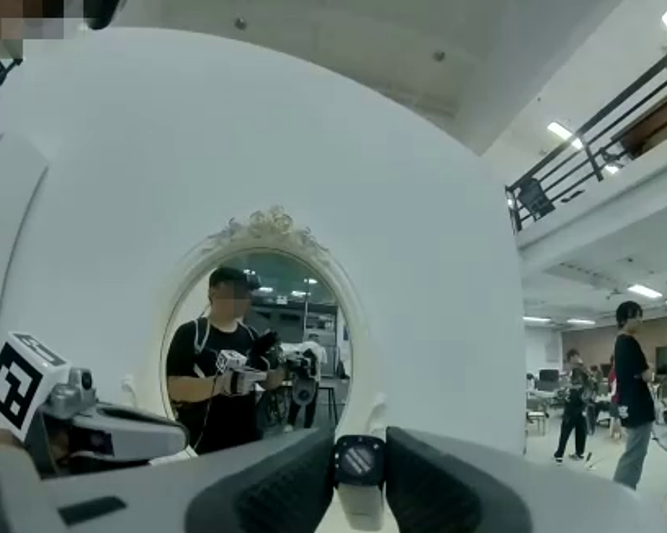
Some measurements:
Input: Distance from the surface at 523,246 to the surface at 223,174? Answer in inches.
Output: approx. 126.6 in
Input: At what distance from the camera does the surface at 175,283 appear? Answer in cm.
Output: approx. 52.2 cm
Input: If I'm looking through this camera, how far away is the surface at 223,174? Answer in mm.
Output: approx. 636 mm
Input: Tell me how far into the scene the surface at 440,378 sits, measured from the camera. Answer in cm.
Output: approx. 55.6 cm
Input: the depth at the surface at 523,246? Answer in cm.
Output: approx. 253.2 cm
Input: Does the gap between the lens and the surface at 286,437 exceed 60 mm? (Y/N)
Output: Y
